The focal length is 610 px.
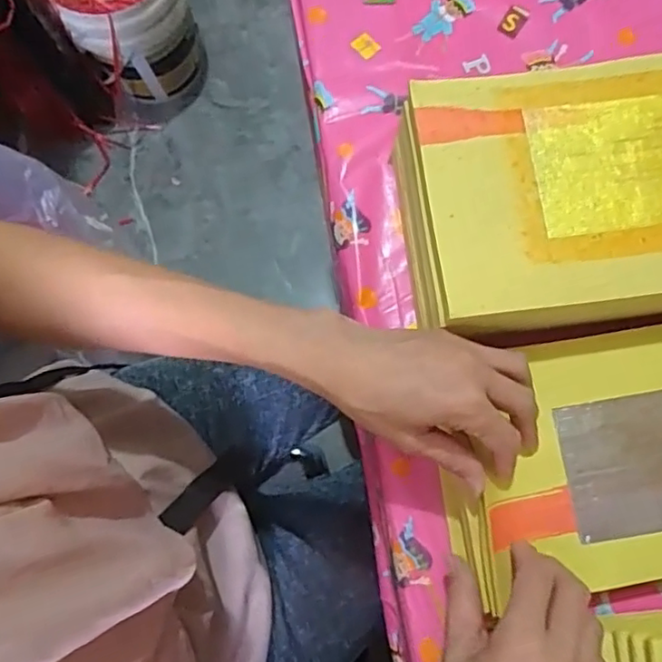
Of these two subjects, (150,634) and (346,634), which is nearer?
(150,634)

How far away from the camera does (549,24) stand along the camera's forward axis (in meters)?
0.503

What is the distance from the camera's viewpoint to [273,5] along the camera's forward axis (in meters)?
1.347

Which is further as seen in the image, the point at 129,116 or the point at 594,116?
the point at 129,116

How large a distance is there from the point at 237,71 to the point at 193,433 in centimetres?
106.1

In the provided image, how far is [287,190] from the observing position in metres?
1.277

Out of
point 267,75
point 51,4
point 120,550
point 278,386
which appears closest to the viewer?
point 120,550

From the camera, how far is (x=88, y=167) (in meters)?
1.347

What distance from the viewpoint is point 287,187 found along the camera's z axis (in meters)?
1.280

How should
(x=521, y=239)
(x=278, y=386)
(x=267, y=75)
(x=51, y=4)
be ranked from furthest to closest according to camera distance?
1. (x=267, y=75)
2. (x=51, y=4)
3. (x=278, y=386)
4. (x=521, y=239)

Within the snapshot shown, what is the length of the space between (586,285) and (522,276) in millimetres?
39

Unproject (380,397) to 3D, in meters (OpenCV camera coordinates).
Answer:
(0.028, 0.038, 0.343)

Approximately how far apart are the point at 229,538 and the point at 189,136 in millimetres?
1064

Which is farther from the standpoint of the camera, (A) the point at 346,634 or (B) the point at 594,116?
(A) the point at 346,634

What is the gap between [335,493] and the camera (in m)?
0.615

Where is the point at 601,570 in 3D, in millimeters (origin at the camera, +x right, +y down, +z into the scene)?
(173, 153, 376)

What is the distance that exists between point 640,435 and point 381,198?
0.835ft

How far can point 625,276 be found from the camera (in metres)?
0.365

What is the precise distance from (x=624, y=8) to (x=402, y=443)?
41.8 cm

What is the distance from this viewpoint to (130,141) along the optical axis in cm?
135.0

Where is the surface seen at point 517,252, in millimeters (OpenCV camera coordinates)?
(116, -49, 372)

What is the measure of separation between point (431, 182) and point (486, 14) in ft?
0.732

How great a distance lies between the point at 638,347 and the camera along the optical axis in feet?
1.330
